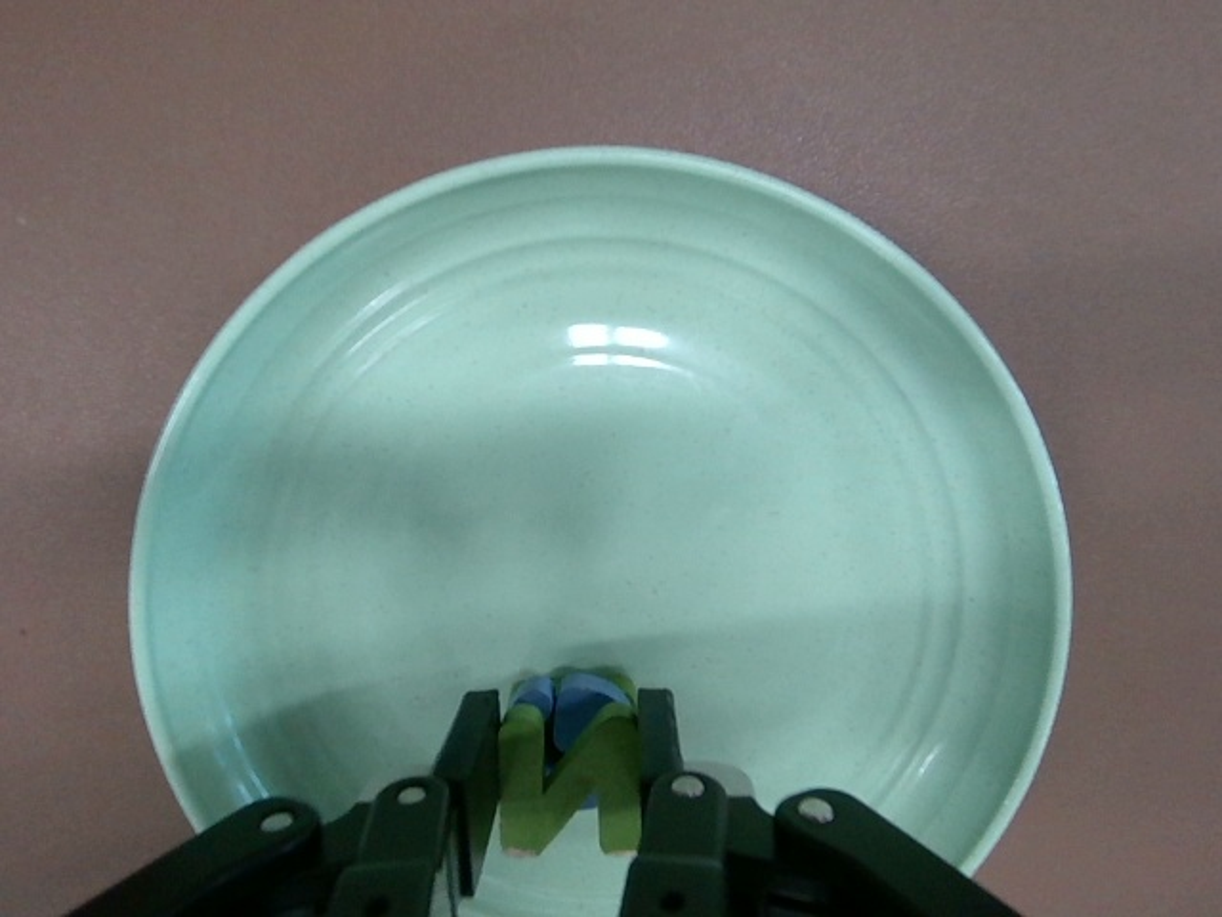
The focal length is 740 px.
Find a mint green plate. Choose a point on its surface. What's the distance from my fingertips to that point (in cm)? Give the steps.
Where the fingertips would meet: at (566, 730), depth ≈ 16.4 cm
Mint green plate: at (613, 405), depth ≈ 16.8 cm
Ahead = object depth - fingertip depth = 16.8 - 16.4 = 0.4 cm
Right of the fingertips ≈ 1.0 cm
Down from the fingertips ≈ -7.2 cm
Distance = √(ahead² + right² + down²) = √(0.4² + 1.0² + (-7.2)²) = 7.3 cm
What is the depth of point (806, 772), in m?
0.18
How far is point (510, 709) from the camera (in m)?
0.15
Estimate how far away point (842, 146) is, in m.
0.16
